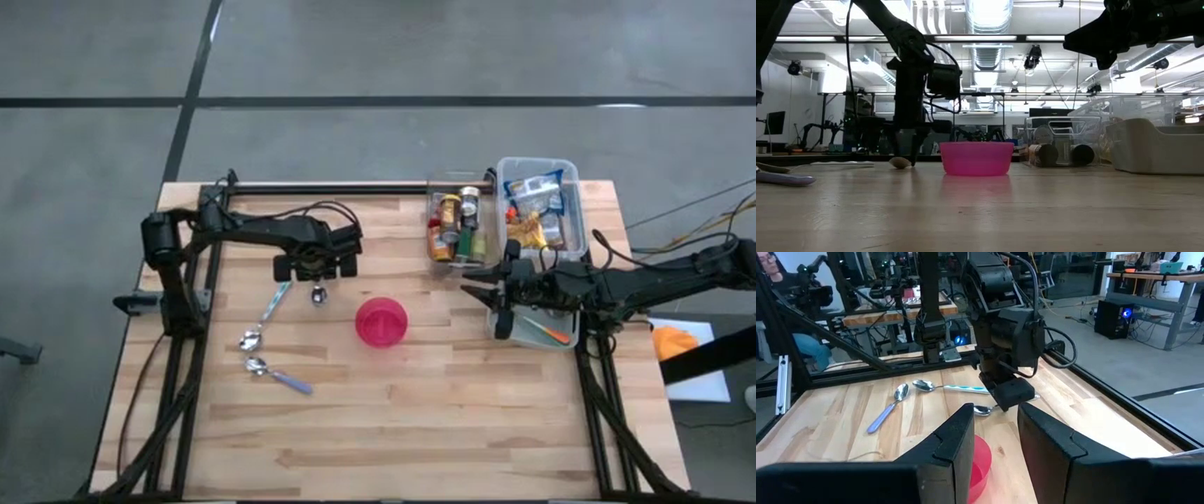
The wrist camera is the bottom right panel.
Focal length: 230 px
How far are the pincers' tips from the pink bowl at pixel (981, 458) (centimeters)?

Around 27 centimeters

